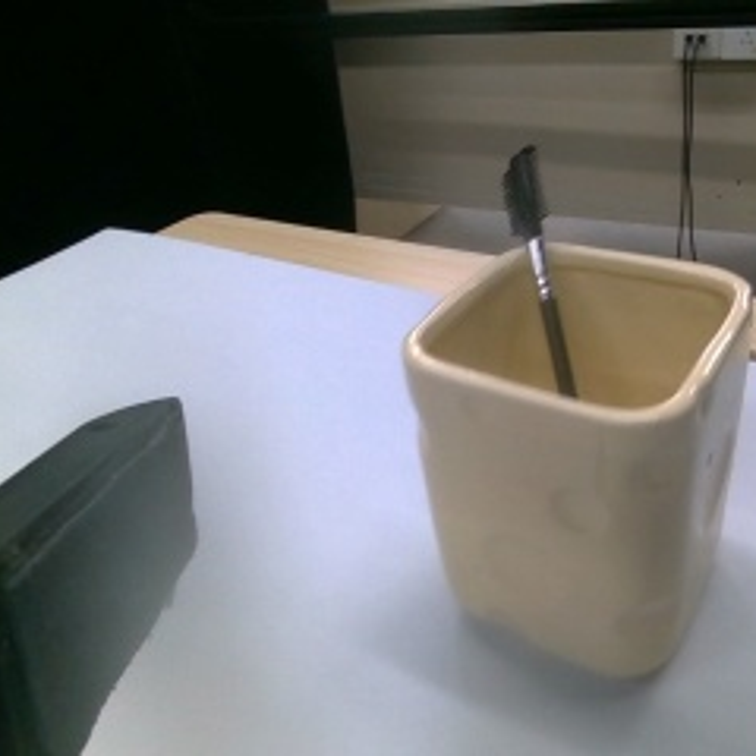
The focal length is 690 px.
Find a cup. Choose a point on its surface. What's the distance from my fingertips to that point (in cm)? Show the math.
Where the fingertips would meet: at (509, 416), depth ≈ 11.2 cm
Cup: at (578, 486), depth ≈ 16.9 cm
Forward = object depth - fingertip depth = 16.9 - 11.2 = 5.7 cm
Right of the fingertips ≈ 2.1 cm
Down from the fingertips ≈ 2.1 cm
Straight-line distance = √(forward² + right² + down²) = √(5.7² + 2.1² + 2.1²) = 6.4 cm
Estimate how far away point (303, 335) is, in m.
0.42
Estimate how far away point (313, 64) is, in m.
1.27
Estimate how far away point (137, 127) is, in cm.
114.8
